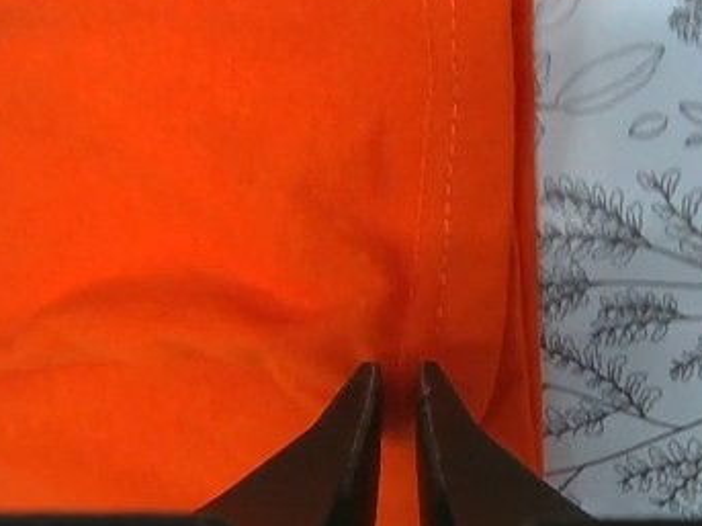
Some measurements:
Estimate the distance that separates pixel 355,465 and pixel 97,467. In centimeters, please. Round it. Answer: Looks like 11 cm.
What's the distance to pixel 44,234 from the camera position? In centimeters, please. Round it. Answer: Its depth is about 19 cm.
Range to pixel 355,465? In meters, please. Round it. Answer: 0.10 m or so.
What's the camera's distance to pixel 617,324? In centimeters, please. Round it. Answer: I'd estimate 15 cm.
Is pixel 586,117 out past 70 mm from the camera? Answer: Yes.
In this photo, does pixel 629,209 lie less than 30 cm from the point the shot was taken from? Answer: Yes.
